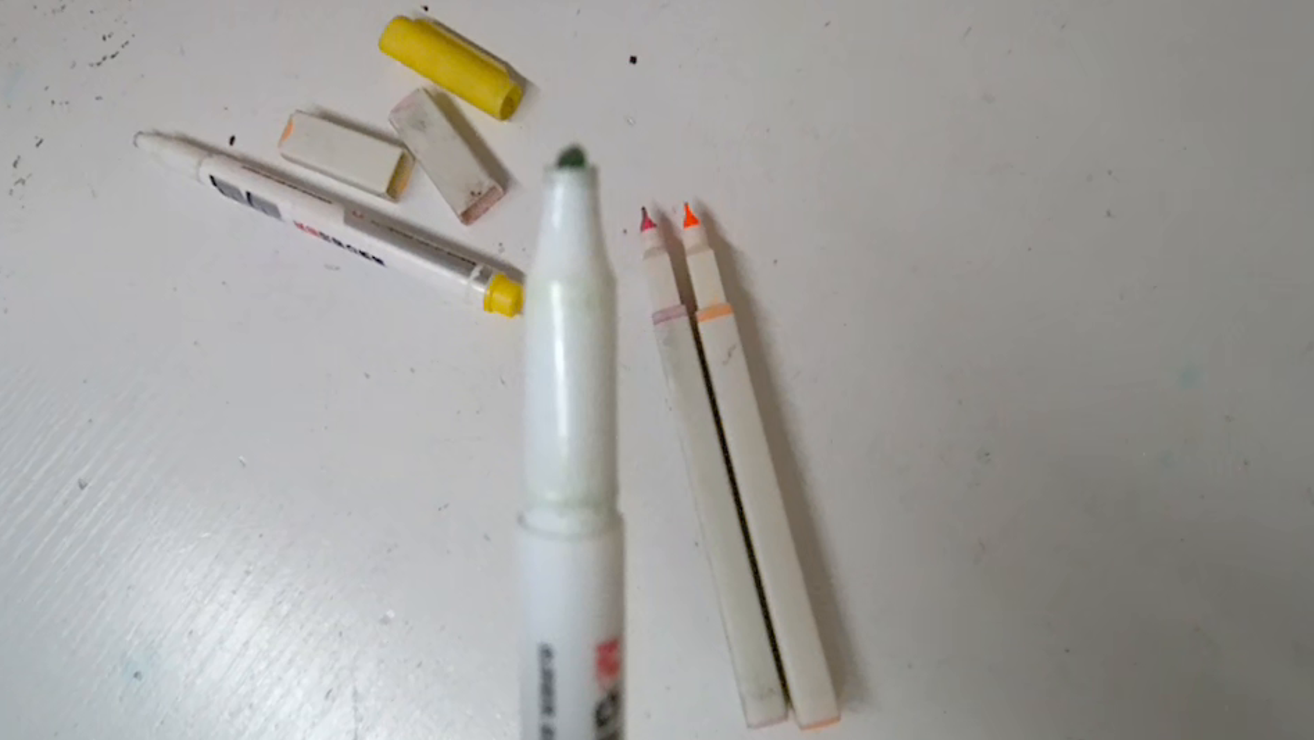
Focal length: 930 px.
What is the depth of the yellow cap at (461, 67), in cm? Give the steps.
Physical size ≈ 4.4 cm
Edge pixels: (389, 25), (520, 102)
Size in the image = √((520 - 389)² + (102 - 25)²) = 152 px
Distance = focal length × physical size / size in the image = 930 × 4.4 / 152 = 26.9 cm
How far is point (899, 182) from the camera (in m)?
0.239
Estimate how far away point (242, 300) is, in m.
0.267
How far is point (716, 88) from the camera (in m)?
0.253
